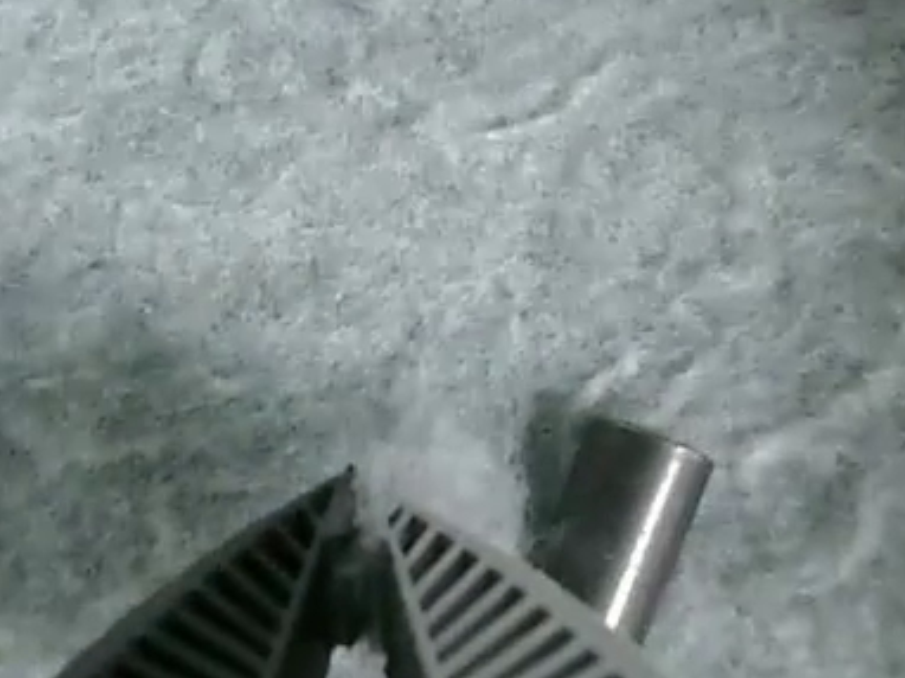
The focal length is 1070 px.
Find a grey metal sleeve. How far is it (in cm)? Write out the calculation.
Pixel: (626, 529)
Opposite edges: (557, 503), (681, 551)
Size in the image = √((681 - 557)² + (551 - 503)²) = 133 px
Physical size ≈ 1.7 cm
Distance = focal length · physical size / size in the image = 1070 · 1.7 / 133 = 13.7 cm
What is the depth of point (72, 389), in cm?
16.0
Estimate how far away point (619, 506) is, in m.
0.141
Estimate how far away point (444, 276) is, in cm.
16.0
